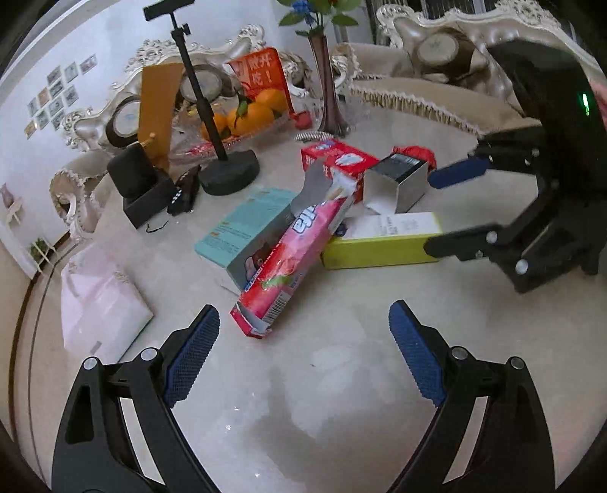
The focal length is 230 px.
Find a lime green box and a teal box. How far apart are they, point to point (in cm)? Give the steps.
Lime green box: pixel (374, 240), depth ≈ 15.8 cm
Teal box: pixel (243, 240), depth ≈ 15.4 cm
Gap across the image ≈ 9.0 cm
Depth gap = 15.8 - 15.4 = 0.4 cm
Total distance = √(gap across the image² + depth gap²) = √(9.0² + 0.4²) = 9.0 cm
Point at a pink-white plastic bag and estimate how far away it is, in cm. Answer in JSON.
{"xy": [108, 321], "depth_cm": 14.0}
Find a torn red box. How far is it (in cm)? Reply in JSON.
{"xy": [338, 154], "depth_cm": 25.0}
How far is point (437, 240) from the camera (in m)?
0.127
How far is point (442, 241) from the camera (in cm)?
12.4
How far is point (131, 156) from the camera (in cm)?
27.4
